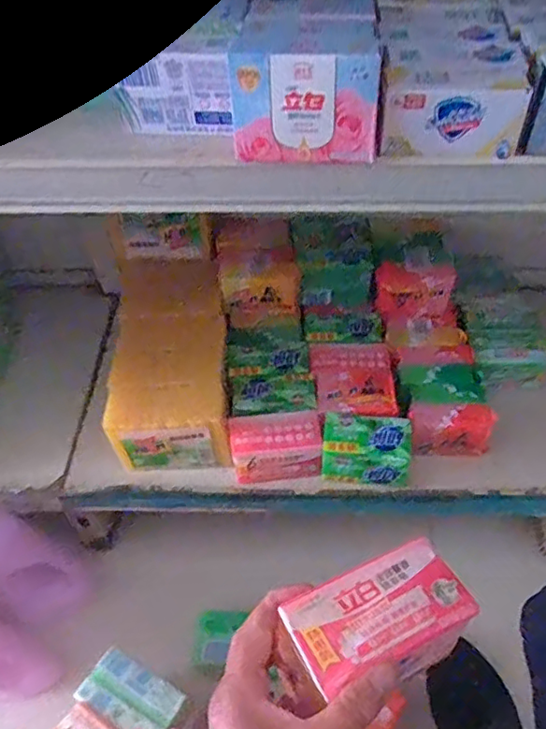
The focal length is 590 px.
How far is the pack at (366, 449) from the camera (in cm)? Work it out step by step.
Endpoints: (322, 449), (411, 449)
Actual span ≈ 11.3 cm
Apparent span = 411 − 322 = 89 px
Depth = focal length × actual span / apparent span = 590 × 11.3 / 89 = 74.9 cm
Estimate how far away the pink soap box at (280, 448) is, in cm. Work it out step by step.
Endpoints: (229, 446), (322, 446)
Actual span ≈ 11.7 cm
Apparent span = 322 − 229 = 93 px
Depth = focal length × actual span / apparent span = 590 × 11.7 / 93 = 74.2 cm
